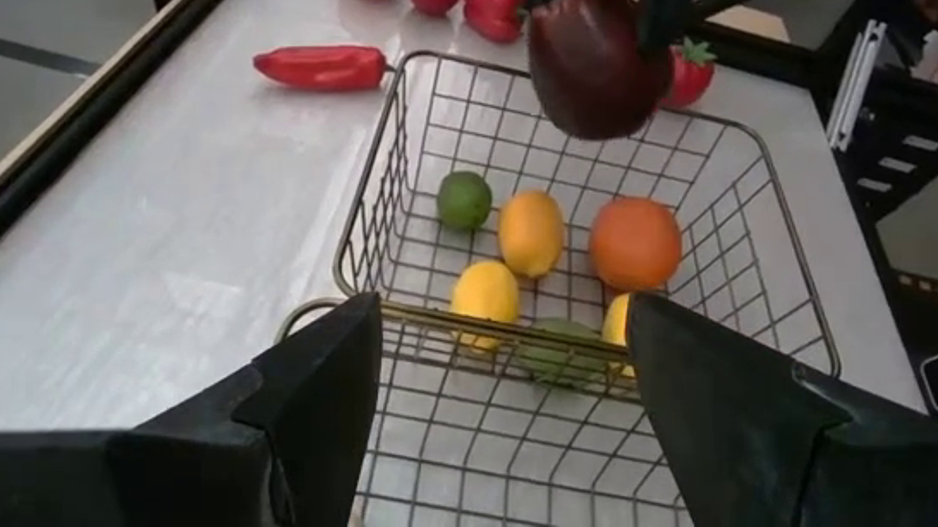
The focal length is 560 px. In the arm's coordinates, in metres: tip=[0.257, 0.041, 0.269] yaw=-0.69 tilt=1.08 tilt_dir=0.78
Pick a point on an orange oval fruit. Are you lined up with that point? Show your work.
Orange oval fruit: at (633, 234)
Spot straight below the gripper: below the picture
Error right in the picture ≈ 0.166 m
Error up in the picture ≈ 0.217 m
Picture right, in the arm's axes = (cos(yaw), sin(yaw)) = (cos(-0.69), sin(-0.69)) = (0.771, -0.637)
Picture up, in the arm's axes = (-sin(yaw), cos(yaw)) = (0.637, 0.771)
Move = error right * picture right + error up * picture up = 0.166 * (0.771, -0.637) + 0.217 * (0.637, 0.771) = (0.266, 0.062) m
Goal = tip + move = (0.257, 0.041) + (0.266, 0.062) = (0.523, 0.103) m
Distance to move = sqrt(0.266^2 + 0.062^2) = 0.273 m
Lined up (within 0.02 m)? 0.273 >= 0.02, so no
